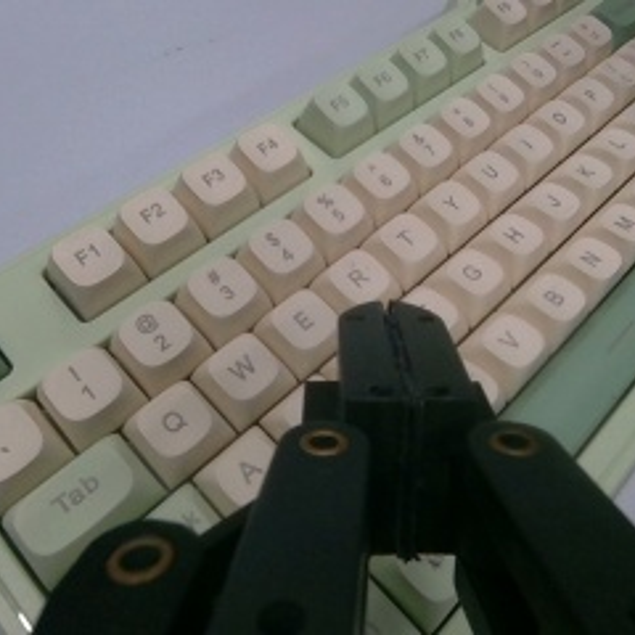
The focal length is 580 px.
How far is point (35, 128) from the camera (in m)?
0.217
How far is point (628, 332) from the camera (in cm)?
14.4
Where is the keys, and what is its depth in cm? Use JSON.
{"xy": [366, 279], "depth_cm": 14.7}
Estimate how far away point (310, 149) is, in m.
0.175
